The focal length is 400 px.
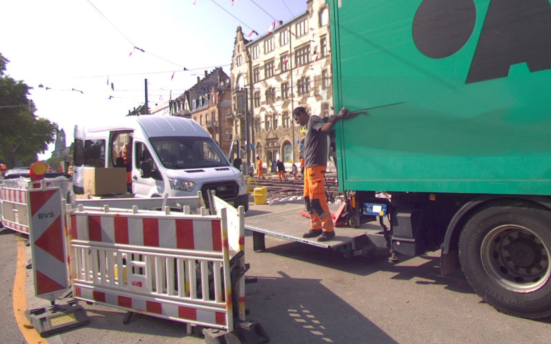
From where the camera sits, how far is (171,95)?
70.2 ft

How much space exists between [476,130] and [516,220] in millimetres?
837

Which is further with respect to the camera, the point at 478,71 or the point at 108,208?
the point at 108,208

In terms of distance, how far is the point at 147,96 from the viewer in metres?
35.6

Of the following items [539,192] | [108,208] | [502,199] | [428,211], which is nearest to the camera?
[539,192]

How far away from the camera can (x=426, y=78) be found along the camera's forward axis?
3875 mm

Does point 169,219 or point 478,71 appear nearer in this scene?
point 478,71

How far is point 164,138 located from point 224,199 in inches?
83.3

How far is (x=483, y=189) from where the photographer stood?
3.47 meters

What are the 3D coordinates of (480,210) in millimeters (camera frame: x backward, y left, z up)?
(-3848, -2052, -373)

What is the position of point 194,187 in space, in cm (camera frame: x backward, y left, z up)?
(-836, 166, -31)

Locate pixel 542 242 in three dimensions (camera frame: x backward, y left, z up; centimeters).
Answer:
(-315, -221, -57)

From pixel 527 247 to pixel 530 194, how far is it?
2.03ft

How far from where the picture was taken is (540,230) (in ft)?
10.4

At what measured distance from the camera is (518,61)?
10.6 feet

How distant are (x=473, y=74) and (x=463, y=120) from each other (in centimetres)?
41

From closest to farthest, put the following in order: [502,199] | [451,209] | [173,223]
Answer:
[502,199], [451,209], [173,223]

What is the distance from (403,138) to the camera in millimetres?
4070

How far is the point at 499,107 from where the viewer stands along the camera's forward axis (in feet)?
10.9

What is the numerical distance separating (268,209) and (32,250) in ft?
22.5

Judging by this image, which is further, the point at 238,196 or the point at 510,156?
the point at 238,196

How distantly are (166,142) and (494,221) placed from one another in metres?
7.64

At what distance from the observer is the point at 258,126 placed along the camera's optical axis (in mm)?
58726
